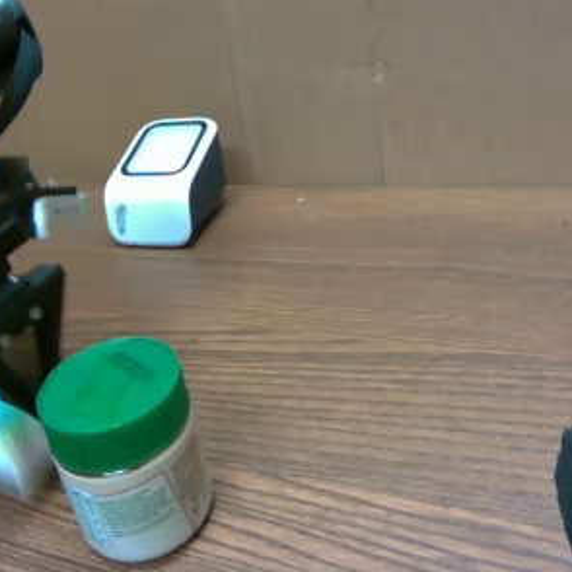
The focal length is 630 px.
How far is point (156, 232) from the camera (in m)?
0.585
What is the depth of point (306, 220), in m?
0.600
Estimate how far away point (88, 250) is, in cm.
61.6
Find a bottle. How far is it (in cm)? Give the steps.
Position in the image: (113, 397)
Edge pixels: (58, 473), (195, 428)
Span in the image = sqrt((195 - 58)**2 + (473 - 428)**2) = 144 px
Physical span ~ 6.2 cm
Distance = focal length * physical span / span in the image = 630 * 6.2 / 144 = 27.1 cm
